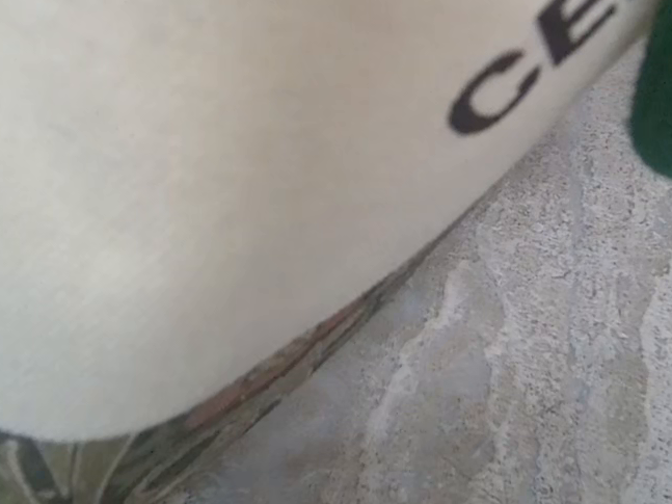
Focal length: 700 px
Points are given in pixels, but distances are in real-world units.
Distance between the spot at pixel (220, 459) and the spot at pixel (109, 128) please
approx 129 mm
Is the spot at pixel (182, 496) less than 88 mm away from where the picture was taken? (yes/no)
No.
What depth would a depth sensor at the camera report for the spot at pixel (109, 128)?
The spot at pixel (109, 128) sits about 64 mm away.
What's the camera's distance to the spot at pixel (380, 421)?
It's roughly 192 mm from the lens.
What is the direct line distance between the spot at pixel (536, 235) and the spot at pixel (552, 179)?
28 mm or so.
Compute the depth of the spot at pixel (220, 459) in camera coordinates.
Roughly 181 mm.
